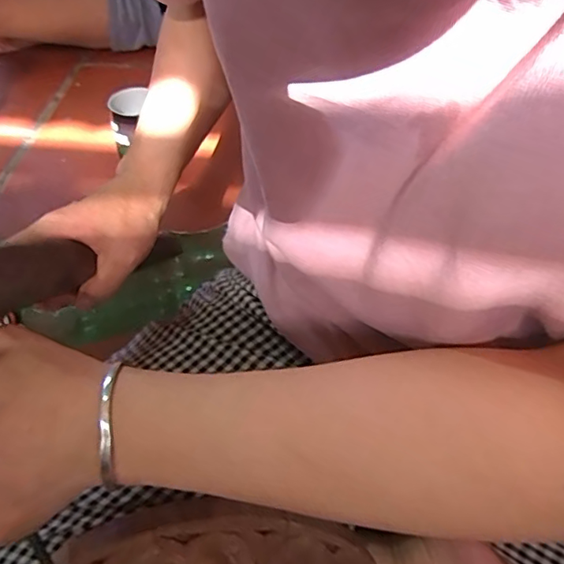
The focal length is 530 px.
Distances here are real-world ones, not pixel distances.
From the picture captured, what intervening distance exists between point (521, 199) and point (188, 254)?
1.491 feet

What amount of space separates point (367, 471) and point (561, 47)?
0.489 feet

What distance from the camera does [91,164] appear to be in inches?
31.97

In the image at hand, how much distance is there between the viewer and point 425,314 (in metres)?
0.232

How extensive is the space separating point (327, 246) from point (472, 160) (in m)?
0.096

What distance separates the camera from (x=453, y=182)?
0.172 m

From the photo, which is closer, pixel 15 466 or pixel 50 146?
pixel 15 466

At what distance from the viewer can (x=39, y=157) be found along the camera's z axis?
0.815m

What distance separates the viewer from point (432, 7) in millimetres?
156

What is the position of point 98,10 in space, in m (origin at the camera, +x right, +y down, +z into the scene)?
(-0.422, -0.623, 1.135)

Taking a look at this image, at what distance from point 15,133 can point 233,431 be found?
82.7 cm

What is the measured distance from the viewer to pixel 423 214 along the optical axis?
0.626ft

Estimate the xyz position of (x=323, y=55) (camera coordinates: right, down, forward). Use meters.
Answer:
(0.014, -0.081, 0.184)

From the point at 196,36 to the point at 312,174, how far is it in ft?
0.754

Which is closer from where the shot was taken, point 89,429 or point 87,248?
point 89,429

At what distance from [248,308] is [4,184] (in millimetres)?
577

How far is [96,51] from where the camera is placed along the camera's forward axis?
1.091m

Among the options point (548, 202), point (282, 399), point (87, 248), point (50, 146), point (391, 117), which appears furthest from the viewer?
point (50, 146)

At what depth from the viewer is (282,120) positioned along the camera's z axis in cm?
21.1

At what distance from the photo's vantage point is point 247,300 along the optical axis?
15.51 inches

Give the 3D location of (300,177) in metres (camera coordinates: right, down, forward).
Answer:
(0.008, -0.046, 0.228)

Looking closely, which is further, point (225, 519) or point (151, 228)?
point (151, 228)

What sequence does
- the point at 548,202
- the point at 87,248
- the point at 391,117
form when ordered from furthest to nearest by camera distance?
the point at 87,248
the point at 391,117
the point at 548,202
